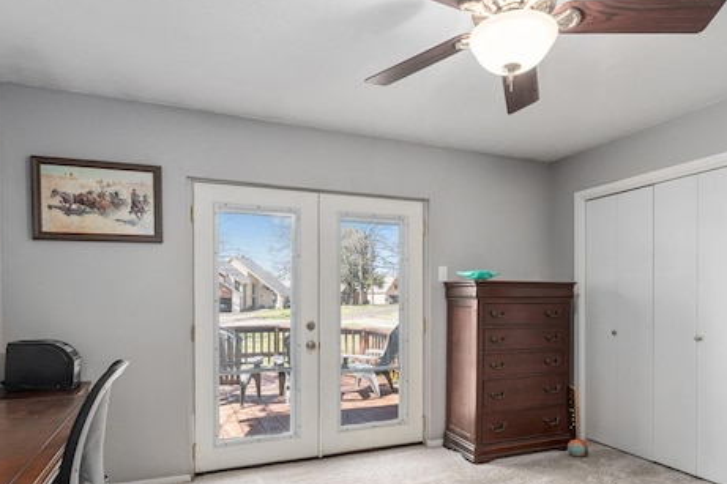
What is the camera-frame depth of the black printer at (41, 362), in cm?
235.2
